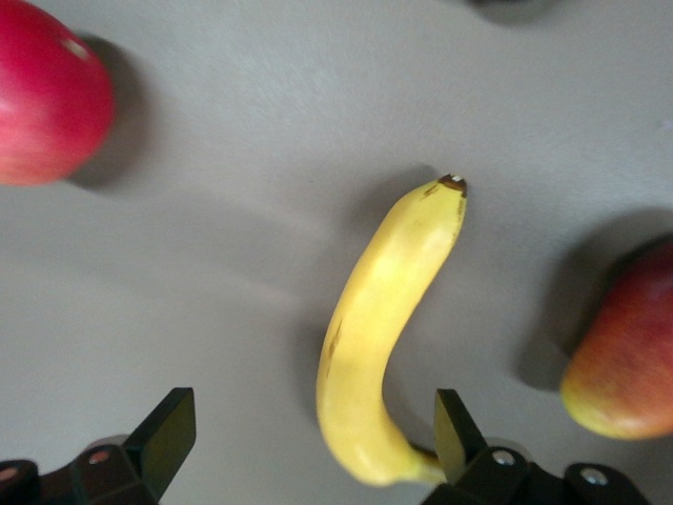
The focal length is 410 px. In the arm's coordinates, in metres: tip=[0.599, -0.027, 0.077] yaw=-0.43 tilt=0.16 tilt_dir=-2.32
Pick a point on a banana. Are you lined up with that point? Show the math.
Banana: pixel (381, 337)
Spot straight below the gripper: (324, 353)
Error right in the image ≈ 0.029 m
Error up in the image ≈ 0.011 m
Image right, in the arm's axes = (cos(yaw), sin(yaw)) = (cos(-0.43), sin(-0.43)) = (0.909, -0.417)
Image up, in the arm's axes = (-sin(yaw), cos(yaw)) = (0.417, 0.909)
Move = error right × image right + error up × image up = 0.029 × (0.909, -0.417) + 0.011 × (0.417, 0.909) = (0.031, -0.002) m
New position = tip + move = (0.599, -0.027) + (0.031, -0.002) = (0.630, -0.029) m
Length of the move = √(0.031² + (-0.002)²) = 0.031 m
Lined up (within 0.02 m)? 0.031 ≥ 0.02, so no
